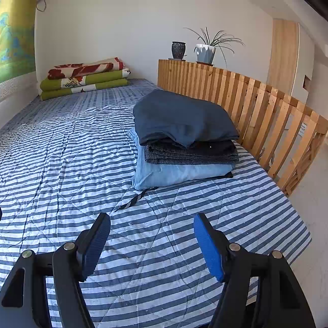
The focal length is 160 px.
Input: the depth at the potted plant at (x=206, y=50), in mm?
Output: 549 millimeters
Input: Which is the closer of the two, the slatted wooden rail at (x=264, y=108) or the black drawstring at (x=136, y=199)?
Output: The black drawstring
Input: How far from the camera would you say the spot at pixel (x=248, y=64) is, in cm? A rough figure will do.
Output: 165 centimeters
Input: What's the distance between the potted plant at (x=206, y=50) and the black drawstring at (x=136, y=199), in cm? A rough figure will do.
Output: 67 centimeters
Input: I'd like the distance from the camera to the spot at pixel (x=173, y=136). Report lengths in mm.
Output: 325 millimeters
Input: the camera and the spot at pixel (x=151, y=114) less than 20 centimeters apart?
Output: No
